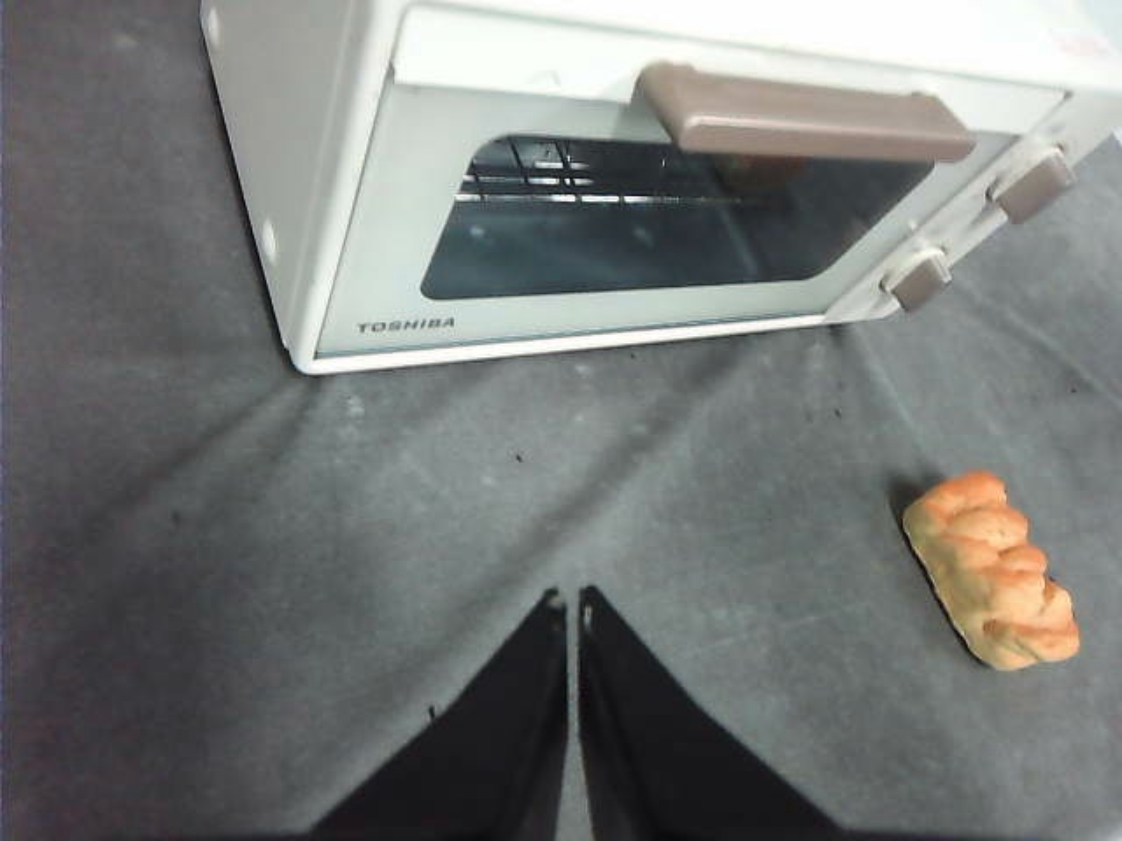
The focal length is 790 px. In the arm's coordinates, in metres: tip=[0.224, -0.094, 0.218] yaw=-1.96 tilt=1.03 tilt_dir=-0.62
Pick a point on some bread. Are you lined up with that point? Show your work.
Bread: pixel (991, 568)
Spot straight below the gripper: (377, 809)
Gap right in the picture ~ 0.285 m
Gap up in the picture ~ 0.124 m
Picture right, in the arm's axes = (cos(yaw), sin(yaw)) = (cos(-1.96), sin(-1.96)) = (-0.379, -0.925)
Picture up, in the arm's axes = (-sin(yaw), cos(yaw)) = (0.925, -0.379)
Move = gap right * picture right + gap up * picture up = 0.285 * (-0.379, -0.925) + 0.124 * (0.925, -0.379) = (0.007, -0.311) m
New position = tip + move = (0.224, -0.094) + (0.007, -0.311) = (0.231, -0.405) m
Distance to move = sqrt(0.007**2 + (-0.311)**2) = 0.311 m
Lined up (within 0.02 m)? 0.311 >= 0.02, so no
